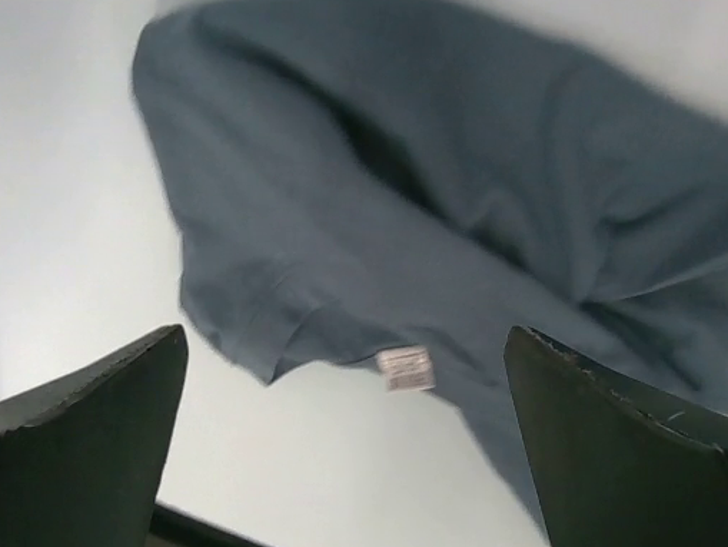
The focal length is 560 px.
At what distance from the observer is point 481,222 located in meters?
0.299

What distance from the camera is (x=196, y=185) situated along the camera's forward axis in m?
0.304

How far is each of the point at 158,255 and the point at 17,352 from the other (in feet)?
0.493

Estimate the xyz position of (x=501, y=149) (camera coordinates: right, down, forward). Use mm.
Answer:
(69, -63, 294)

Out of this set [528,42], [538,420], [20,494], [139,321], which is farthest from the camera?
[139,321]

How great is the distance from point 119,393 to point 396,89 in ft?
0.743

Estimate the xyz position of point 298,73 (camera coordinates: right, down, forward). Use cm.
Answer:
(-3.5, -9.9, 28.1)

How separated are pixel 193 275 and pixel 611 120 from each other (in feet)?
0.796

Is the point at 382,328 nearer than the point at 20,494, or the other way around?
the point at 20,494

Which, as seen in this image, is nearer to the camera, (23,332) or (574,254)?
(574,254)

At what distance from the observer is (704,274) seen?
296 millimetres

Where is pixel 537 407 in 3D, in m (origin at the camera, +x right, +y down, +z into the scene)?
(0.038, 0.030, 0.126)

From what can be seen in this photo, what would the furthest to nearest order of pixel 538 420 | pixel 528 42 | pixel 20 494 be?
pixel 528 42, pixel 538 420, pixel 20 494

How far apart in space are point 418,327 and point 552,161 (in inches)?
4.38

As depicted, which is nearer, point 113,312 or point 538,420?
point 538,420

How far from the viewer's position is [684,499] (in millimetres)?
73

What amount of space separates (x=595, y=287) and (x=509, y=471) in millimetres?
119

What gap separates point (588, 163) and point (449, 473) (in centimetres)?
21.9

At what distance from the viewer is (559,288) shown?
0.301 m

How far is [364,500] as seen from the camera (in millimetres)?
397

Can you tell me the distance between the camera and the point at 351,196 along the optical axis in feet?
0.932

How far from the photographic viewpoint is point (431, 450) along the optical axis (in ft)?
1.237

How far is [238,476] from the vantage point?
0.407 meters
